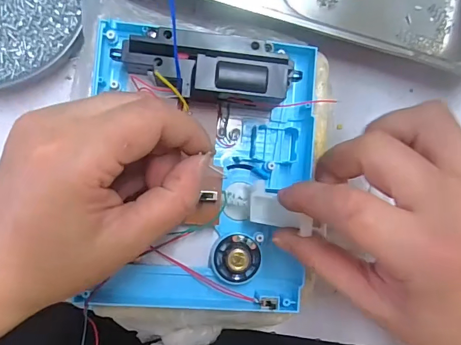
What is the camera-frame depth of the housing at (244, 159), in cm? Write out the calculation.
Edges: (205, 32), (205, 310)
Actual span across the line of sight ≈ 17.0 cm
Span in pixels = 310 - 32 = 278 px
Focal length ≈ 390 px
Distance from the camera = focal length · actual span / span in pixels = 390 · 17.0 / 278 = 23.8 cm
